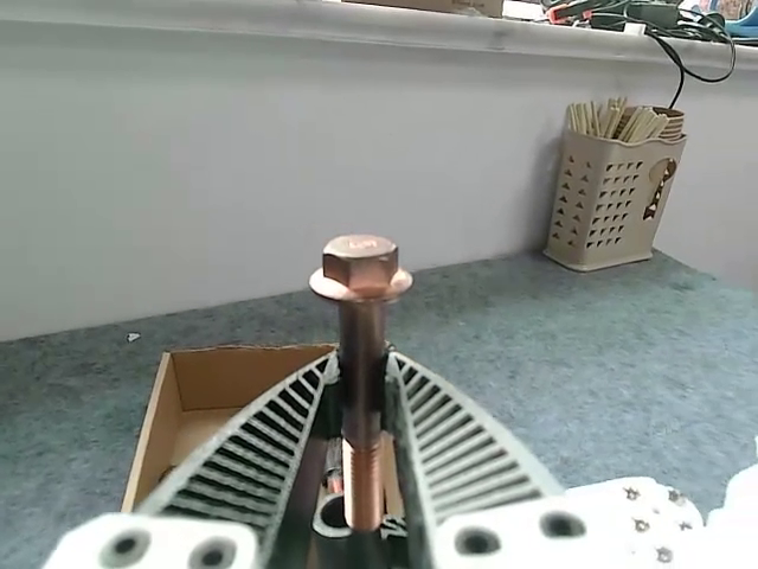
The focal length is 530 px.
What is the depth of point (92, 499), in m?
0.31
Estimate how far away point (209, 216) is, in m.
0.48
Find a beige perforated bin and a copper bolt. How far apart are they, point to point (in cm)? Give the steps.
Beige perforated bin: pixel (614, 184), depth ~ 62.2 cm
Copper bolt: pixel (361, 275), depth ~ 11.1 cm
Offset in the image plane ~ 29.9 cm
Depth offset = 62.2 - 11.1 = 51.1 cm
Straight-line distance = sqrt(offset in the image plane**2 + depth offset**2) = sqrt(29.9**2 + 51.1**2) = 59.2 cm
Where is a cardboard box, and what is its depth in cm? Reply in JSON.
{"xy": [204, 385], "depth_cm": 37.2}
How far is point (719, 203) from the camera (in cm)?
86.7
